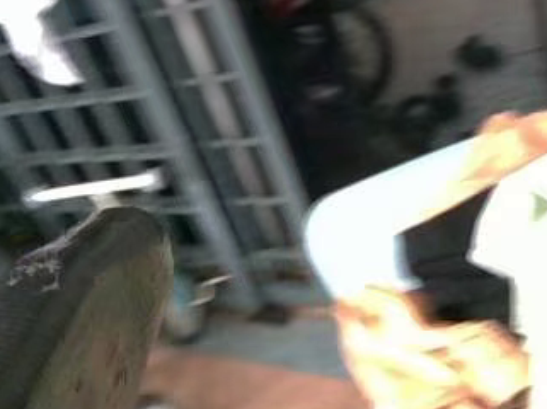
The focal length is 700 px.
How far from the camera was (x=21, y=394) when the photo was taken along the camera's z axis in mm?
63

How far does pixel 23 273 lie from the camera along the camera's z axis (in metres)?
0.078

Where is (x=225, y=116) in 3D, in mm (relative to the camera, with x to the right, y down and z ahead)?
(-84, -159, 1259)

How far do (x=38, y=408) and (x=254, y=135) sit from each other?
1182 mm

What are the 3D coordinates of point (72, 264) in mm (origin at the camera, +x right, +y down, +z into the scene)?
(-22, 7, 77)

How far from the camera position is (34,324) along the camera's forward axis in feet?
0.223

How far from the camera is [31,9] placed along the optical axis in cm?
131.2

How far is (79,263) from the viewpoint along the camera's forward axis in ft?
0.254

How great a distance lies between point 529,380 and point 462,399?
0.032 metres

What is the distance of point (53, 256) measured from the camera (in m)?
0.080

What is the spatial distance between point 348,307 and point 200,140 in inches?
38.51

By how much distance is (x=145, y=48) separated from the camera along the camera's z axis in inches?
48.37

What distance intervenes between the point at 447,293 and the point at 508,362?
119 millimetres

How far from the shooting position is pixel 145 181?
1252 mm

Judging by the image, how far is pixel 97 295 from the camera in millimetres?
76

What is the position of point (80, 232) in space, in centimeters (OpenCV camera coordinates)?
(-2.3, 0.3, 8.6)
